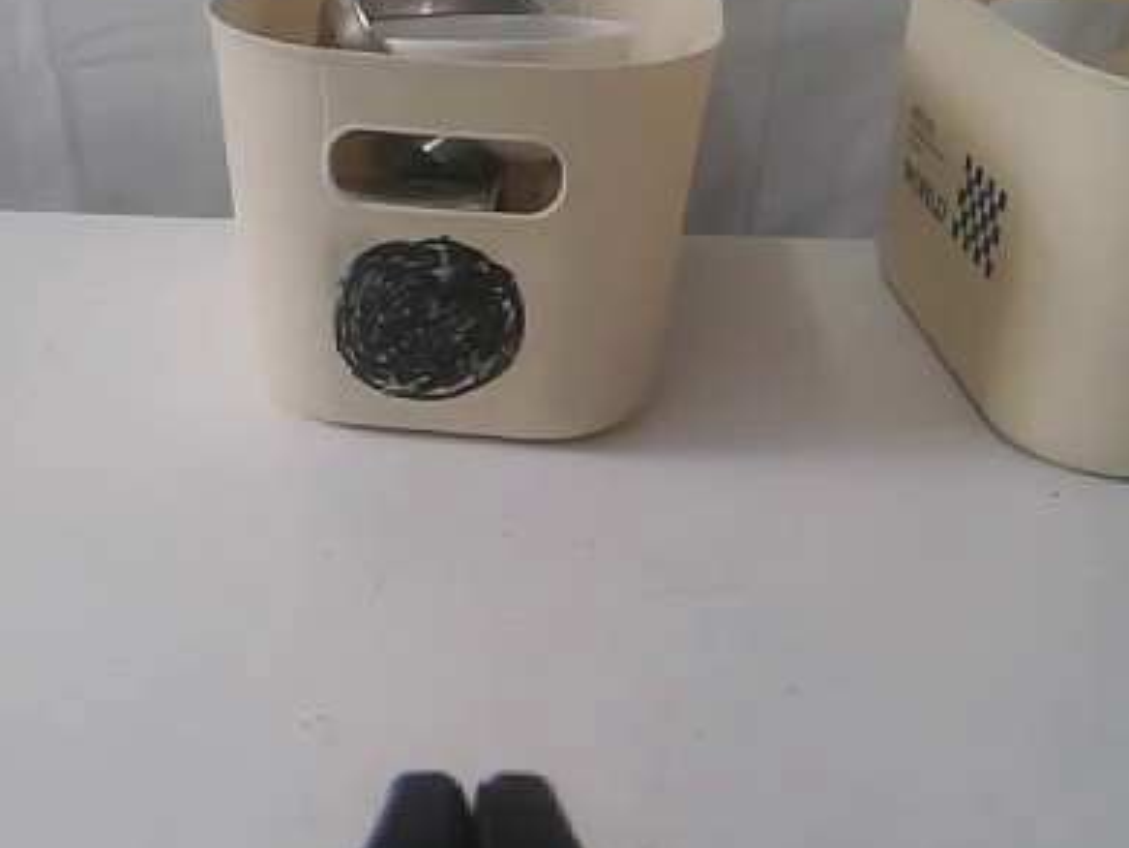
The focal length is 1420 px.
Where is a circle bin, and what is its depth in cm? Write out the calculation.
Position in the image: (407, 315)
Opposite edges: (229, 156), (690, 185)
Size in pixels = √((690 - 229)² + (185 - 156)²) = 462 px
Physical size ≈ 18.5 cm
Distance from the camera = focal length · physical size / size in pixels = 1420 · 18.5 / 462 = 56.9 cm
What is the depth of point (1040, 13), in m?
0.750
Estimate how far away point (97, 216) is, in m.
0.818
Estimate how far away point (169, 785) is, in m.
0.409
